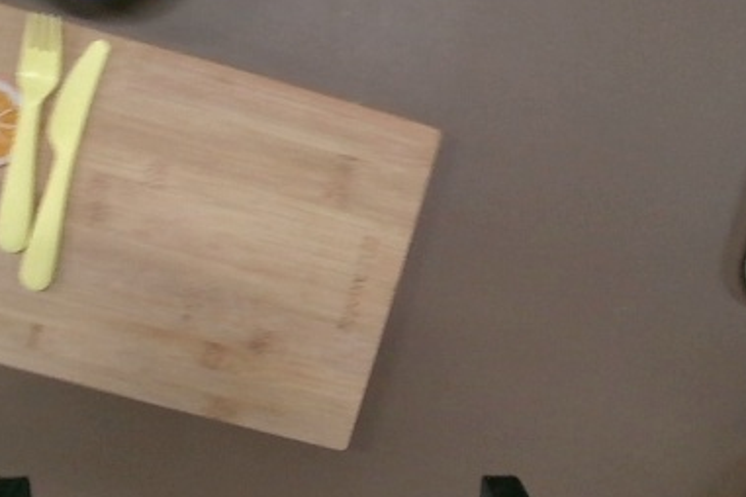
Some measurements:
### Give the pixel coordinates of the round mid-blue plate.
I don't see the round mid-blue plate anywhere in the frame.

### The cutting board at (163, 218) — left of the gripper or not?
yes

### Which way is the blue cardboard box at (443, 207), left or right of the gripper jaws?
This image doesn't seem to have a blue cardboard box in it.

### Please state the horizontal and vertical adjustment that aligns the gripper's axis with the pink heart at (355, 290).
There isn't a pink heart in this view.

